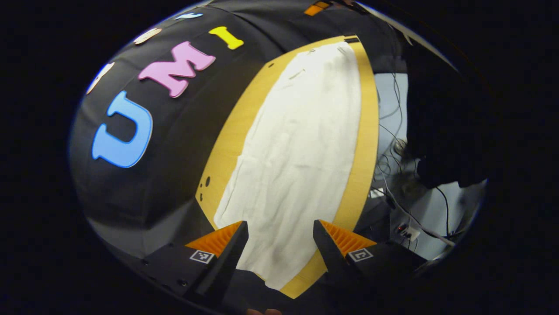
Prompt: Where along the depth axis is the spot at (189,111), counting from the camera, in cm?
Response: I'd say 55.1 centimetres.

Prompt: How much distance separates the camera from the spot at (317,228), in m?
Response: 0.135 metres.

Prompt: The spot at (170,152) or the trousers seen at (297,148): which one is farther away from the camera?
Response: The spot at (170,152) is further.

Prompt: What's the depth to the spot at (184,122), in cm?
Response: Around 54.4 centimetres.

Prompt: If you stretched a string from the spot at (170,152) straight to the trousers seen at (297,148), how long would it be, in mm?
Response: The distance is about 605 millimetres.

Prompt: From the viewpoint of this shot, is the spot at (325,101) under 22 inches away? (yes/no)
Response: Yes

